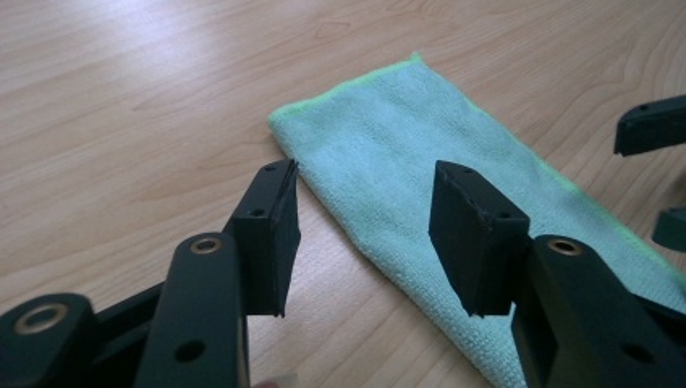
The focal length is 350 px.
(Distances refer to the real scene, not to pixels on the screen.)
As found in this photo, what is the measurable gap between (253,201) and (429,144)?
0.458ft

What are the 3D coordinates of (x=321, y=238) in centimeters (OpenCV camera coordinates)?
(-1.0, 2.1, 16.7)

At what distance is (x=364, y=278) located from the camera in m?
0.159

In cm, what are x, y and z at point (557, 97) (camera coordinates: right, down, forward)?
(14.9, -6.7, 24.3)

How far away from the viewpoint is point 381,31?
0.840ft

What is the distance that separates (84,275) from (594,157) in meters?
0.280

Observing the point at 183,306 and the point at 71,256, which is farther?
the point at 71,256

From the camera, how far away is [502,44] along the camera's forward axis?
26.7 cm

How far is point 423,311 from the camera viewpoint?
15.3 centimetres

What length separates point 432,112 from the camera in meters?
0.208

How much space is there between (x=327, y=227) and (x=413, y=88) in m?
0.104

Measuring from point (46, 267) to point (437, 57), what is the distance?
252mm

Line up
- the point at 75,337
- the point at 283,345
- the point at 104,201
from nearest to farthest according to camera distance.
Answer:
1. the point at 75,337
2. the point at 283,345
3. the point at 104,201

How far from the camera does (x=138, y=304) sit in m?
0.067

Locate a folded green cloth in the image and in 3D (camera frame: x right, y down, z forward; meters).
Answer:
(421,152), at (0.043, -0.023, 0.195)

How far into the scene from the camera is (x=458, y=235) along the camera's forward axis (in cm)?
8.5

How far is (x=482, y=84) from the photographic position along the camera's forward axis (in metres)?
0.240

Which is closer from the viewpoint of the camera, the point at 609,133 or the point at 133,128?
the point at 133,128
